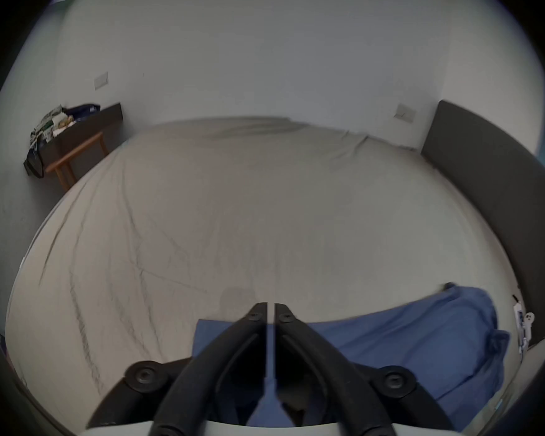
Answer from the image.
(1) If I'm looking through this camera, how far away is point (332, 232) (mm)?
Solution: 345
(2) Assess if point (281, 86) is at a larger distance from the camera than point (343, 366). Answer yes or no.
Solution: Yes
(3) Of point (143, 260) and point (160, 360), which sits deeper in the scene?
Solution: point (143, 260)
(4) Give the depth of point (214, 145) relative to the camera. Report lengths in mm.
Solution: 631
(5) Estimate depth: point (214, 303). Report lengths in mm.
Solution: 226
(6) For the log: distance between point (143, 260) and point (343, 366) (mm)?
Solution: 339
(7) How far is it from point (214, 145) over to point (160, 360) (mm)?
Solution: 674
